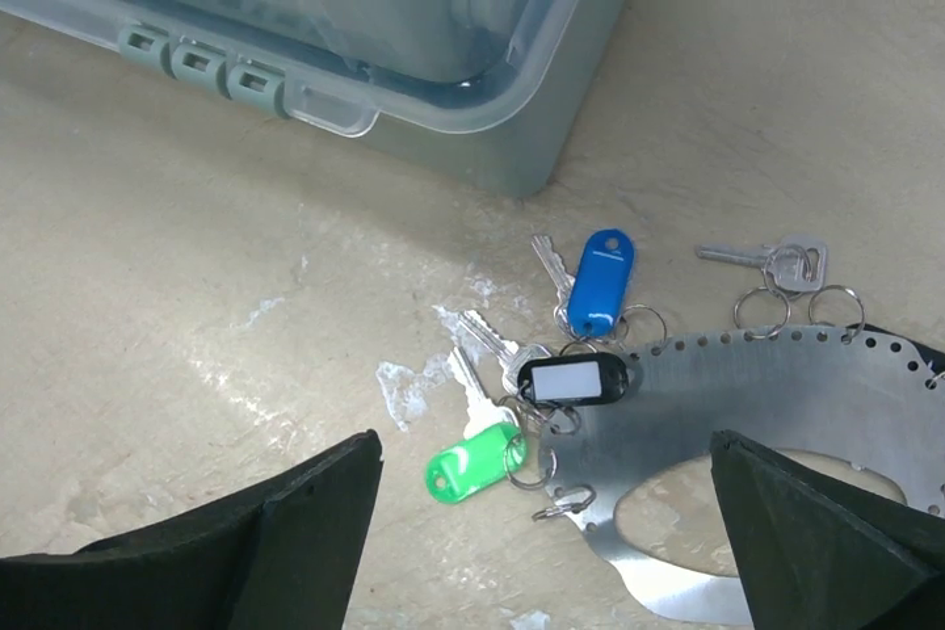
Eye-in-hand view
> Reading the photo as a north-up map, which of the green tag at (466, 469) or the blue-headed key at (605, 265) would you reach first when walking in from its northern edge? Return JSON.
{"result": "the blue-headed key"}
> Trimming the picture strip by strip from its top, does the black tag at (578, 379) survive longer than the blue-headed key at (605, 265)? Return JSON.
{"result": "yes"}
